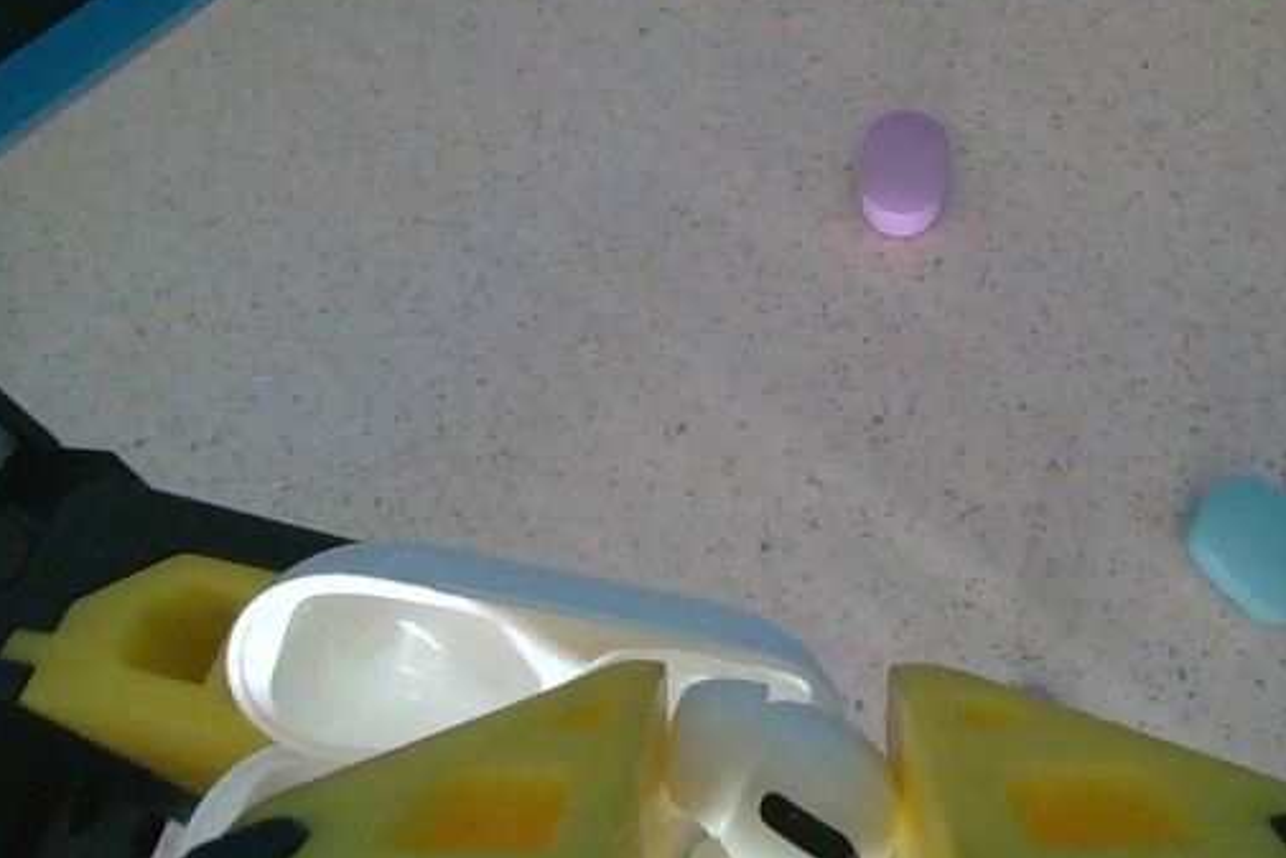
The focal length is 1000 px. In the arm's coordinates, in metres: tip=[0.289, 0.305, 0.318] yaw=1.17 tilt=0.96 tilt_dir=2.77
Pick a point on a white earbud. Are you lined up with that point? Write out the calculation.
White earbud: pixel (777, 787)
Spot straight below the gripper: (780, 713)
Offset right in the image ≈ 0.000 m
Offset up in the image ≈ -0.006 m
Image right, in the arm's axes = (cos(yaw), sin(yaw)) = (cos(1.17), sin(1.17)) = (0.390, 0.921)
Image up, in the arm's axes = (-sin(yaw), cos(yaw)) = (-0.921, 0.390)
Move = offset right · image right + offset up · image up = 0.000 · (0.390, 0.921) + (-0.006) · (-0.921, 0.390) = (0.006, -0.002) m
Goal = tip + move = (0.289, 0.305) + (0.006, -0.002) = (0.295, 0.303) m
Distance to move = √(0.006² + (-0.002)²) = 0.006 m
Lined up (within 0.02 m)? 0.006 < 0.02, so yes
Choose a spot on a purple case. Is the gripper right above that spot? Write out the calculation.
Purple case: pixel (905, 171)
Spot straight below the gripper: (780, 713)
Offset right in the image ≈ 0.049 m
Offset up in the image ≈ 0.276 m
Image right, in the arm's axes = (cos(yaw), sin(yaw)) = (cos(1.17), sin(1.17)) = (0.390, 0.921)
Image up, in the arm's axes = (-sin(yaw), cos(yaw)) = (-0.921, 0.390)
Move = offset right · image right + offset up · image up = 0.049 · (0.390, 0.921) + 0.276 · (-0.921, 0.390) = (-0.235, 0.153) m
Goal = tip + move = (0.289, 0.305) + (-0.235, 0.153) = (0.054, 0.458) m
Distance to move = √((-0.235)² + 0.153²) = 0.280 m
Lined up (within 0.02 m)? 0.280 ≥ 0.02, so no
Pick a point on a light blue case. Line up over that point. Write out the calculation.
Light blue case: pixel (1266, 551)
Spot straight below the gripper: (780, 713)
Offset right in the image ≈ 0.174 m
Offset up in the image ≈ 0.097 m
Image right, in the arm's axes = (cos(yaw), sin(yaw)) = (cos(1.17), sin(1.17)) = (0.390, 0.921)
Image up, in the arm's axes = (-sin(yaw), cos(yaw)) = (-0.921, 0.390)
Move = offset right · image right + offset up · image up = 0.174 · (0.390, 0.921) + 0.097 · (-0.921, 0.390) = (-0.021, 0.198) m
Goal = tip + move = (0.289, 0.305) + (-0.021, 0.198) = (0.268, 0.503) m
Distance to move = √((-0.021)² + 0.198²) = 0.199 m
Lined up already (within 0.02 m)? 0.199 ≥ 0.02, so no
